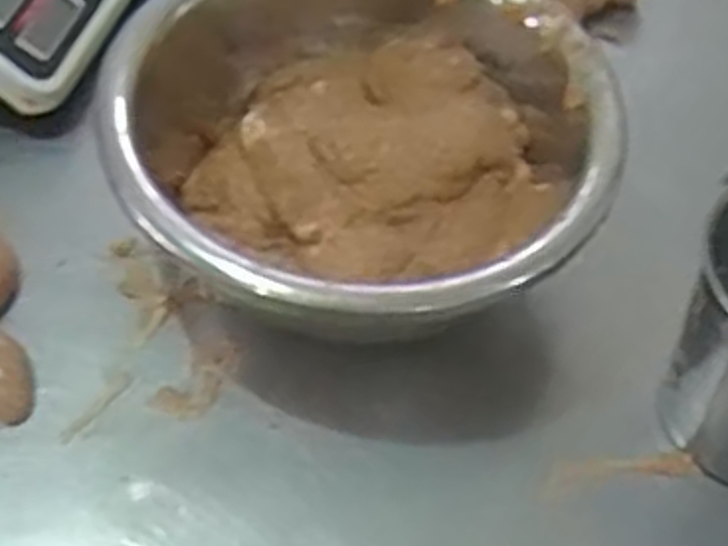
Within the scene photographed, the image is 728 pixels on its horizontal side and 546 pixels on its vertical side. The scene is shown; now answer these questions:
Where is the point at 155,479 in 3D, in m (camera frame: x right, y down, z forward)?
(-0.113, 0.112, 0.607)

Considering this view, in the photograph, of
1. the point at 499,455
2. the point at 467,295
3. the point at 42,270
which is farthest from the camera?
the point at 42,270

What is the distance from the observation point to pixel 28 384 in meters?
0.63

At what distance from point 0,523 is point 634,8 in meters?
0.59

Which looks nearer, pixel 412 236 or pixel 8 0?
pixel 412 236

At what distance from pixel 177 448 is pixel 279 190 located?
165 mm

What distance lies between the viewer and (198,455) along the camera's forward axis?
2.028ft

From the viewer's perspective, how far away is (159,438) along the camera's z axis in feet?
2.05

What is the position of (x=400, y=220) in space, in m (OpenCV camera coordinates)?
(0.022, -0.031, 0.677)

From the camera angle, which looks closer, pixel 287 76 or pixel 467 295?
pixel 467 295

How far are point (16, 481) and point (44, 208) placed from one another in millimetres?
198

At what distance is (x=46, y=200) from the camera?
2.404ft

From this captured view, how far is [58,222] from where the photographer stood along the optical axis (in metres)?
0.72

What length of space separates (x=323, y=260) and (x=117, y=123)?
0.453 feet

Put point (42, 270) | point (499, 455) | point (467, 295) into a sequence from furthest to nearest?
point (42, 270) > point (499, 455) > point (467, 295)

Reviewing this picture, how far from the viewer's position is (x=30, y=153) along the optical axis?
757 millimetres

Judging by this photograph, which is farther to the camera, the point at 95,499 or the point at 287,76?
the point at 287,76

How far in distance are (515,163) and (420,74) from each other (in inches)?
3.32

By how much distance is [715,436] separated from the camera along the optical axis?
62.6 cm

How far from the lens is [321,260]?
659 mm

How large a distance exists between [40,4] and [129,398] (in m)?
0.29

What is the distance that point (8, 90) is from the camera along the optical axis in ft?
2.40

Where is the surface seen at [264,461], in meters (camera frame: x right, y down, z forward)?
(-0.055, 0.104, 0.621)
